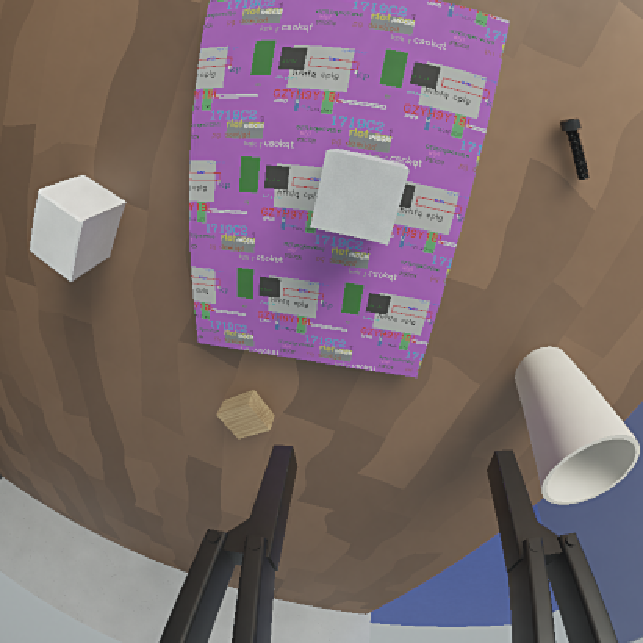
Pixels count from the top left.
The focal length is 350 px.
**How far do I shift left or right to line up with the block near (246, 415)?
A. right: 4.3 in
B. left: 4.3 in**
B

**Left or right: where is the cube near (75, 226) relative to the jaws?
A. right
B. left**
B

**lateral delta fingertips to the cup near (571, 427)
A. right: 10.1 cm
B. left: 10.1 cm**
A

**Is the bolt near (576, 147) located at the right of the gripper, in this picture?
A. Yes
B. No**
A

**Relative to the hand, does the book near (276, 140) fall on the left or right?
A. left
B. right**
A

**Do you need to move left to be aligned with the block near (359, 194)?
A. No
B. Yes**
B

